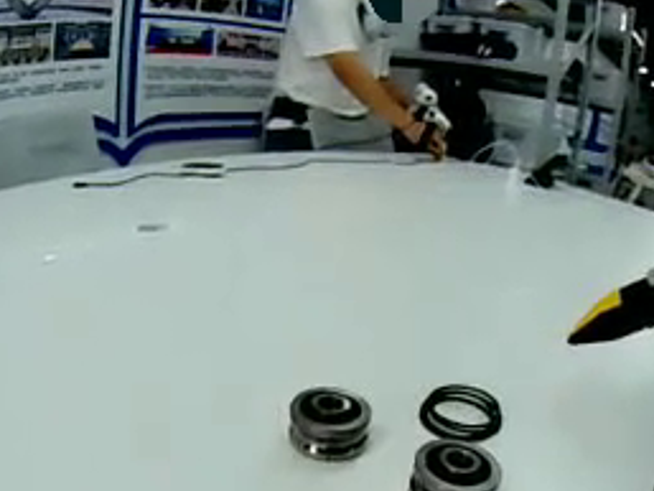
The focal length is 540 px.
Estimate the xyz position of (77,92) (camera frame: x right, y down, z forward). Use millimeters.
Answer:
(-1087, -745, 2181)

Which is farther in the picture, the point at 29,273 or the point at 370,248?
the point at 370,248

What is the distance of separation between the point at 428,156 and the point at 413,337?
158.6cm

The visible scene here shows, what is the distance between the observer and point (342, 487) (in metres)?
0.230

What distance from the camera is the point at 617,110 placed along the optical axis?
328.9cm

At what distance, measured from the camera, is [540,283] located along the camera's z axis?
0.569 metres

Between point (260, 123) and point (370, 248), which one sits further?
point (260, 123)

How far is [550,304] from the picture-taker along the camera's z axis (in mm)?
509

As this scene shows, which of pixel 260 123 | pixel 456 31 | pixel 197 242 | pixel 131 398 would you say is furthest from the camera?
pixel 260 123

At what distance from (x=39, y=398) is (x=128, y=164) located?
240.4 cm

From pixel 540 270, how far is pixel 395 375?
0.364 m

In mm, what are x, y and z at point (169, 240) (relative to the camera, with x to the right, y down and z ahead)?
(-182, -12, 613)

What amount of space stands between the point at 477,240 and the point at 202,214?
14.98 inches

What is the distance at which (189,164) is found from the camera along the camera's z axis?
1212 mm

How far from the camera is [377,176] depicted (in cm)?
122.8

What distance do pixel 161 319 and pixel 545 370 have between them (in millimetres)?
291

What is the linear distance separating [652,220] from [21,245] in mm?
1479

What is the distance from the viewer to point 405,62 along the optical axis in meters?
2.924

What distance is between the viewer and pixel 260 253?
1.904 feet

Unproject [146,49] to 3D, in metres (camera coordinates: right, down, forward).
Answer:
(-0.839, -0.981, 2.375)

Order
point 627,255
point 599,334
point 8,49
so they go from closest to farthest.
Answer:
1. point 599,334
2. point 627,255
3. point 8,49

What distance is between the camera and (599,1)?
2559mm

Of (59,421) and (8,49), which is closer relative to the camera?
(59,421)
